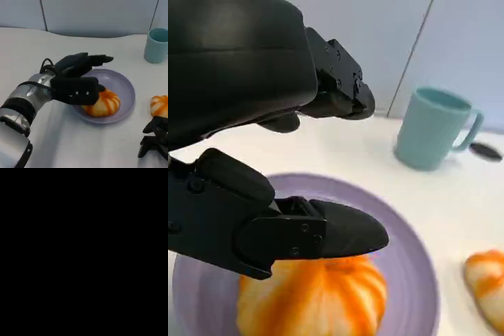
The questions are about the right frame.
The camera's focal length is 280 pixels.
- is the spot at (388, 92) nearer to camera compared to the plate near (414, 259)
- no
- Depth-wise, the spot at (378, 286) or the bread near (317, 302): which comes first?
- the bread near (317, 302)
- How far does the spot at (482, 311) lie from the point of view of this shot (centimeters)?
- around 23.7 centimeters
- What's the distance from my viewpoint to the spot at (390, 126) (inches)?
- around 19.1 inches
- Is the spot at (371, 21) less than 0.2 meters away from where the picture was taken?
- no
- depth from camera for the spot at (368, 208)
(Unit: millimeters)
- around 283 millimeters
